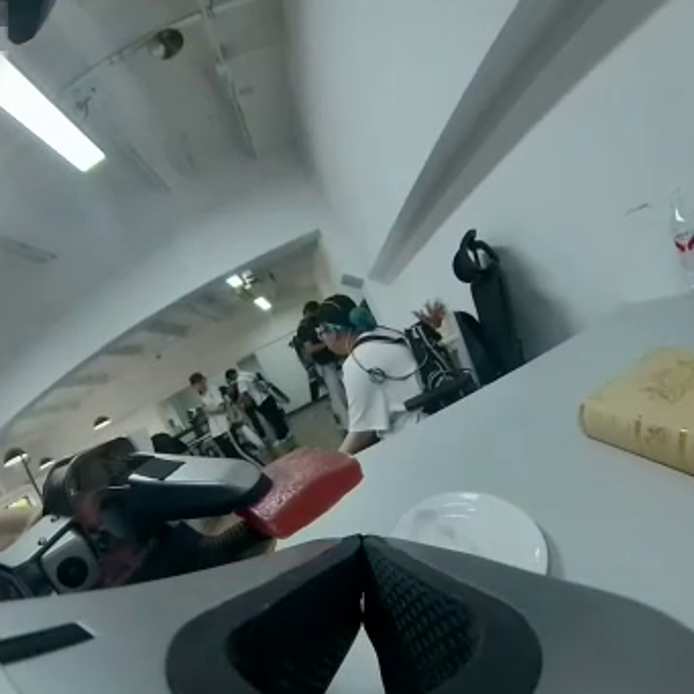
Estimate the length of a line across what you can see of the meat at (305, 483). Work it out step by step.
Actual span ~ 6.2 cm
Edge pixels: (247, 523), (347, 456)
Span in the image = sqrt((347 - 247)**2 + (523 - 456)**2) = 120 px
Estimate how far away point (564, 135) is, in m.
0.591
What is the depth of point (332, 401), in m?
3.907
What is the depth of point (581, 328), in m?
0.918
